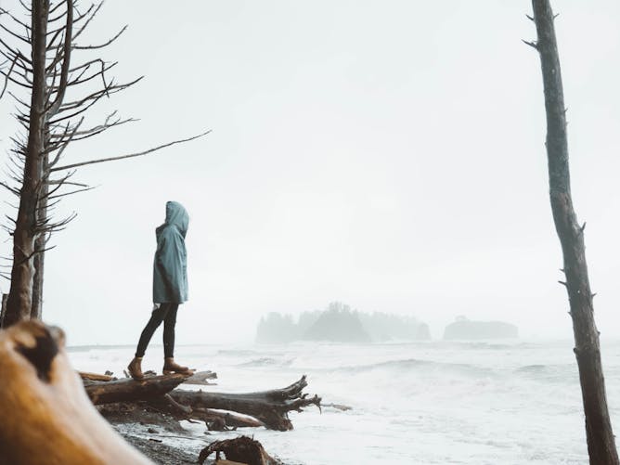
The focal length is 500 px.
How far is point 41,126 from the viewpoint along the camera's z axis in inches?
181

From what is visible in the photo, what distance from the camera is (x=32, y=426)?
0.68m

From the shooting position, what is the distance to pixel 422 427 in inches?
462

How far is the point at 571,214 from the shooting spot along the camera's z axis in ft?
18.0

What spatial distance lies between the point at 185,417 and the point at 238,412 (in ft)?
3.47

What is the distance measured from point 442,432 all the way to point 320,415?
9.58 ft

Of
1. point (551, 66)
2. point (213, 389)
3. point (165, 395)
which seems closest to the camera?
point (551, 66)

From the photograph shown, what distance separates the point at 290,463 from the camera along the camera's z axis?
6579mm

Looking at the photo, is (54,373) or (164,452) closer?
(54,373)

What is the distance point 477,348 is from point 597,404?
3926cm

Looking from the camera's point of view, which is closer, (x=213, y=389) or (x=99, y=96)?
(x=99, y=96)

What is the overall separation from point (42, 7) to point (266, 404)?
724cm

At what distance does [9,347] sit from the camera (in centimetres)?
72

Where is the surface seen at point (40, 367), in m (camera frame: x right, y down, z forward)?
(-0.40, 0.20, 0.75)

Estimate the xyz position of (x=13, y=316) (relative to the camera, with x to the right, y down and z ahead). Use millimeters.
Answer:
(-2637, 751, 4510)

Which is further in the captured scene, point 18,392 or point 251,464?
point 251,464

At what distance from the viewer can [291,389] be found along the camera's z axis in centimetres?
942

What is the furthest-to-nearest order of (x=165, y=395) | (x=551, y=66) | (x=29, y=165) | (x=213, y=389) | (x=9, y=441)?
(x=213, y=389) → (x=165, y=395) → (x=551, y=66) → (x=29, y=165) → (x=9, y=441)

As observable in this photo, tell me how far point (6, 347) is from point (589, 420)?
5.86 metres

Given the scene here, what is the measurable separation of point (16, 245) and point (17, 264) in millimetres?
162

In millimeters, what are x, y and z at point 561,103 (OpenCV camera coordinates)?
(2883, -1481, 5714)

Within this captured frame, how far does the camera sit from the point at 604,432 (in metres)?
5.07

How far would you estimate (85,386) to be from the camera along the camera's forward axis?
718 centimetres
